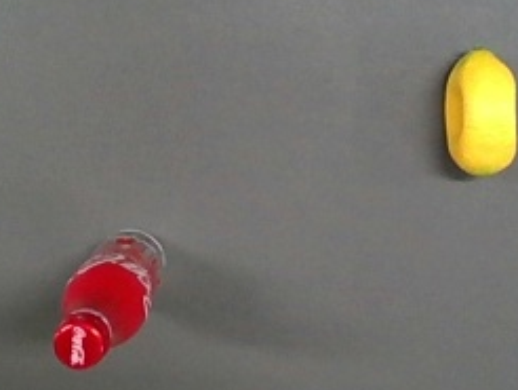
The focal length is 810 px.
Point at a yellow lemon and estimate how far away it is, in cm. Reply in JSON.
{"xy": [481, 114], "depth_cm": 54.5}
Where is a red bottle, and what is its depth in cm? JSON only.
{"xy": [106, 304], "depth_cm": 45.5}
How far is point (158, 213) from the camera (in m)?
0.60
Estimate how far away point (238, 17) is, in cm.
58.1
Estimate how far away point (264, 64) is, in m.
0.59
